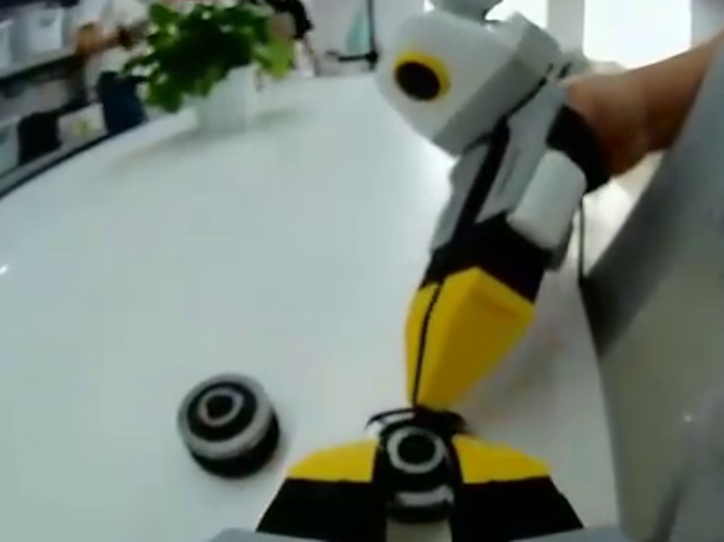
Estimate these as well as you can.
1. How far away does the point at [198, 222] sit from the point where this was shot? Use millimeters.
345 millimeters.
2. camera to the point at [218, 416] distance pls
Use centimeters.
13.9 centimeters.
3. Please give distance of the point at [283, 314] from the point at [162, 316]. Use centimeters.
8.6 centimeters.
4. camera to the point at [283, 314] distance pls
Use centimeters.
22.2 centimeters.
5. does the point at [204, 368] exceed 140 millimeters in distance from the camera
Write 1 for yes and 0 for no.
1
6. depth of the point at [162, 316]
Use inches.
9.0 inches.
